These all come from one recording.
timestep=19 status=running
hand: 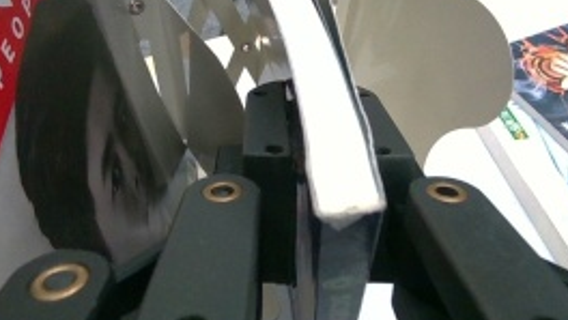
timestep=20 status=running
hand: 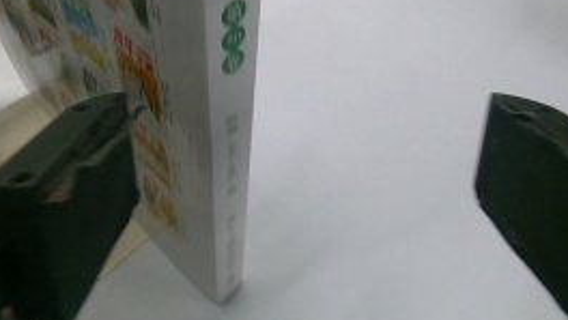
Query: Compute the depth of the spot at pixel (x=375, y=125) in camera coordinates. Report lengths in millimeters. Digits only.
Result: 293
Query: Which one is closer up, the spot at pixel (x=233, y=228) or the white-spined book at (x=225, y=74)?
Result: white-spined book at (x=225, y=74)
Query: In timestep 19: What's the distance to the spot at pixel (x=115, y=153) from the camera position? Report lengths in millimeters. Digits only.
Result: 199
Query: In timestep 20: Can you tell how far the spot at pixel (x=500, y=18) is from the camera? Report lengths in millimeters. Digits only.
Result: 364
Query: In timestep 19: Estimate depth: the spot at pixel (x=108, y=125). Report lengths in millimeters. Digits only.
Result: 195
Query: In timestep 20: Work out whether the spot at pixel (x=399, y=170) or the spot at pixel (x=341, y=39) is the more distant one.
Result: spot at pixel (x=341, y=39)
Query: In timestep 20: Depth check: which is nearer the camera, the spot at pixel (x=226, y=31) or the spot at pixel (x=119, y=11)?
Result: spot at pixel (x=226, y=31)
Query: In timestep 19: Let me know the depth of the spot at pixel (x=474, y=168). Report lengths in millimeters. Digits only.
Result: 379
